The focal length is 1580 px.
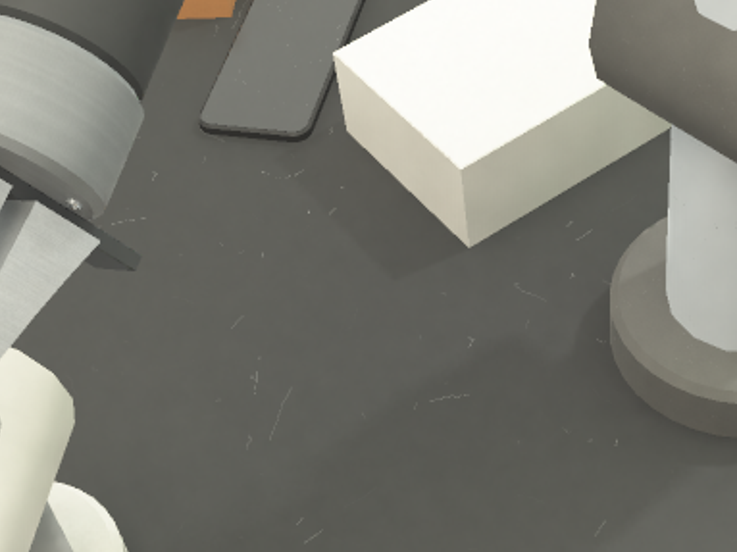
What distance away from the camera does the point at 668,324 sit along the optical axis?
2.504ft

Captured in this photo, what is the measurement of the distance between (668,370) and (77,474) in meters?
0.296

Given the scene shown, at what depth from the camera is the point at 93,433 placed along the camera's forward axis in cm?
80.6

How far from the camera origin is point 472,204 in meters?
0.836

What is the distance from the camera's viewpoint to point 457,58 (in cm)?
86.8

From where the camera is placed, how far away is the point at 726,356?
29.38 inches

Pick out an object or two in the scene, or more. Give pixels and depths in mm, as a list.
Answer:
- box [497,85]: 850 mm
- phone [283,56]: 969 mm

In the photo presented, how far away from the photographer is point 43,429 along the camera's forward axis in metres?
0.652

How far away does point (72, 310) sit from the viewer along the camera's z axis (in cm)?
86.4

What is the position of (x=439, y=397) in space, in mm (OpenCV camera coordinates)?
(36, 61, 795)

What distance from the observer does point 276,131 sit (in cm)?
92.6

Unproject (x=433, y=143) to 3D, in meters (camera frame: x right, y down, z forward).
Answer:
(0.034, -0.069, 0.827)
